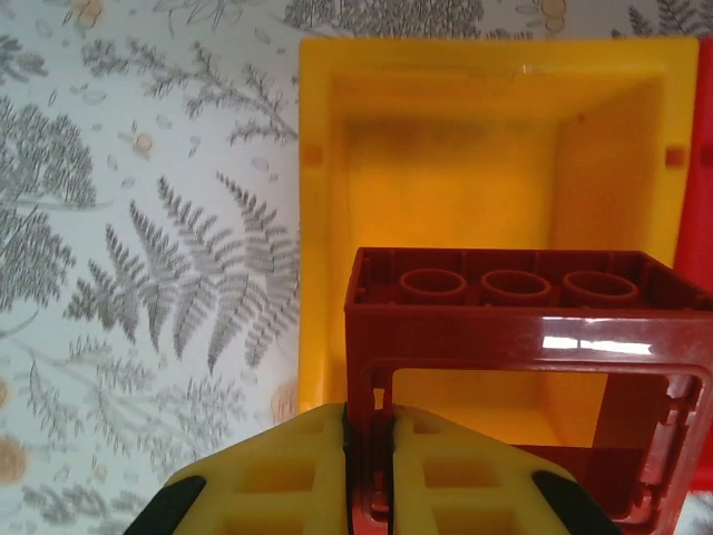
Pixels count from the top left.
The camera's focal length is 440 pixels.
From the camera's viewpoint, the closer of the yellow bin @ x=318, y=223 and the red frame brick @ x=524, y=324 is the red frame brick.
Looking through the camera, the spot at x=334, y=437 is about 0.07m away.
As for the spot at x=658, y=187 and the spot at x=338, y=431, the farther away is the spot at x=658, y=187.
